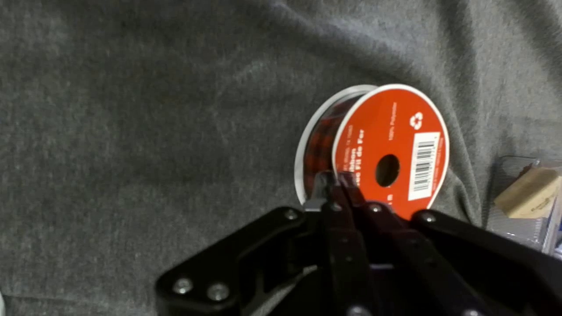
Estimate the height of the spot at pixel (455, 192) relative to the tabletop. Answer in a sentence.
It's 0 mm up.

